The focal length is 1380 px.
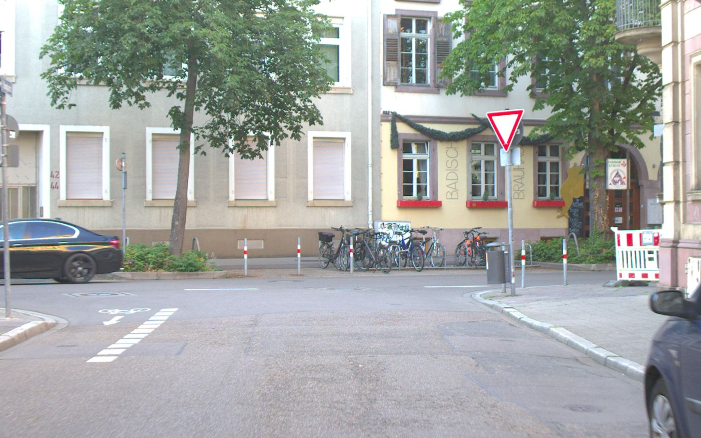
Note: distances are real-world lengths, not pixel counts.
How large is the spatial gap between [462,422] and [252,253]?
103 feet

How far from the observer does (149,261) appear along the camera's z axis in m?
33.2

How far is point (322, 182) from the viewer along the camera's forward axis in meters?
42.0

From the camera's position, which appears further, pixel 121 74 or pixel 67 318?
pixel 121 74

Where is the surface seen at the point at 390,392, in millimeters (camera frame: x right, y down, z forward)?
(333, 1451, 11624)

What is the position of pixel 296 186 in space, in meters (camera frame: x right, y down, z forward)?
(-1.64, -0.97, 41.66)

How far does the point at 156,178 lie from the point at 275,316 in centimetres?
2067

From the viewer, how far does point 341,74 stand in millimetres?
34933

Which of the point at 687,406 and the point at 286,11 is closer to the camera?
the point at 687,406

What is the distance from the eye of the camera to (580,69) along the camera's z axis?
3917cm

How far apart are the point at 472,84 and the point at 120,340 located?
2469cm

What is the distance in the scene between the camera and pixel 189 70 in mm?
37547

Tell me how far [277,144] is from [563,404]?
25538mm

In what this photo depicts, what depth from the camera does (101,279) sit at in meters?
29.6

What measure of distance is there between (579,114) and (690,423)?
32760 millimetres

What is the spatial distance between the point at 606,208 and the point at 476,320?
20221 millimetres

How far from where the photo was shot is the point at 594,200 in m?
45.7

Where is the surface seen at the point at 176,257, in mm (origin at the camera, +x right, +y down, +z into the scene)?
(-4270, 933, 33928)

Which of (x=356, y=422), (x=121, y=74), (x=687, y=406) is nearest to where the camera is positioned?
(x=687, y=406)

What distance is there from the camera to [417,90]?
43305 mm

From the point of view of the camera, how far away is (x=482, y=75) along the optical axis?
40066 mm

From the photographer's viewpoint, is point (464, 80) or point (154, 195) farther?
point (464, 80)

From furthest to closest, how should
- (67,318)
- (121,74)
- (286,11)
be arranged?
(286,11), (121,74), (67,318)
